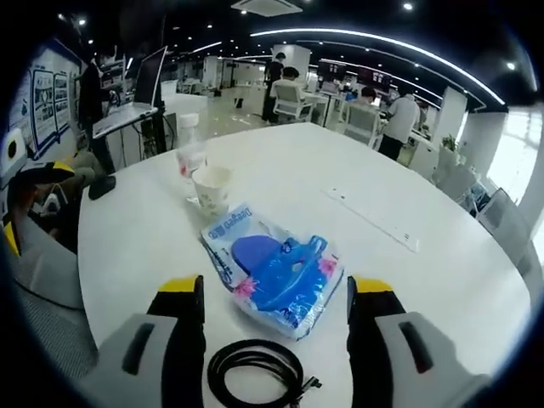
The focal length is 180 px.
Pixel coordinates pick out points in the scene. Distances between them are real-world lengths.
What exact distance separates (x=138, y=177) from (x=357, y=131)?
8.004 feet

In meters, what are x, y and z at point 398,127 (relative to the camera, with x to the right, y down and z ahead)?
(1.705, -1.025, 1.918)

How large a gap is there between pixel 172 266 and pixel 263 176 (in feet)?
1.03

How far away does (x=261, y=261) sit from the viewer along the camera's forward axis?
0.835 ft

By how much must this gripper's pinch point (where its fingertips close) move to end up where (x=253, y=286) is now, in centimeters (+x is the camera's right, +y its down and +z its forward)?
(-3.9, 5.3, 7.9)

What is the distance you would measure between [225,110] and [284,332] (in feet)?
17.41

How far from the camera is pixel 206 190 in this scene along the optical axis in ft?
0.90

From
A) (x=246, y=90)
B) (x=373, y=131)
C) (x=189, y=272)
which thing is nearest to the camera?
(x=189, y=272)

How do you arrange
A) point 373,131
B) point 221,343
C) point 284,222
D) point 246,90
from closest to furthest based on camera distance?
point 221,343
point 284,222
point 373,131
point 246,90

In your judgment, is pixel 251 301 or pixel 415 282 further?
pixel 415 282

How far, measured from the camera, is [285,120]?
10.907 ft

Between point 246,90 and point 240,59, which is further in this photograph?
point 240,59

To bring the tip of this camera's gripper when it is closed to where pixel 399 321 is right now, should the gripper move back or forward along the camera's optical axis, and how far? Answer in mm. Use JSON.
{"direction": "back", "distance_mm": 80}

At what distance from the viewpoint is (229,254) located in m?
0.26

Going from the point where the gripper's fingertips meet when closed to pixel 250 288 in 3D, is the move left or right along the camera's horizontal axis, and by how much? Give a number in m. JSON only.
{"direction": "left", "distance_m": 0.043}

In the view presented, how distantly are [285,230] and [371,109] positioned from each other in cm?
235.2

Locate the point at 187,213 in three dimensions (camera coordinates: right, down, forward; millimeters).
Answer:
(-175, 26, 327)

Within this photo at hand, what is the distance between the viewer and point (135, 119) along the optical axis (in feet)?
1.40

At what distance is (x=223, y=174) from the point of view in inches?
11.86

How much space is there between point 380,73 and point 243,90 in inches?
149.72

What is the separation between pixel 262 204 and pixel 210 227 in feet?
0.43

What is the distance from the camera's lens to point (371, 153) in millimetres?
770

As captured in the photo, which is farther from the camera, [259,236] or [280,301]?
[259,236]

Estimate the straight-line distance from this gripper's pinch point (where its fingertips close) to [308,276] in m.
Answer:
0.10

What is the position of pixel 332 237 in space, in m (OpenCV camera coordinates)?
(0.110, 0.071, 0.330)

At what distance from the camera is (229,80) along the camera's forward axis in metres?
5.14

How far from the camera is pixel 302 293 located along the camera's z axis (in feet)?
0.64
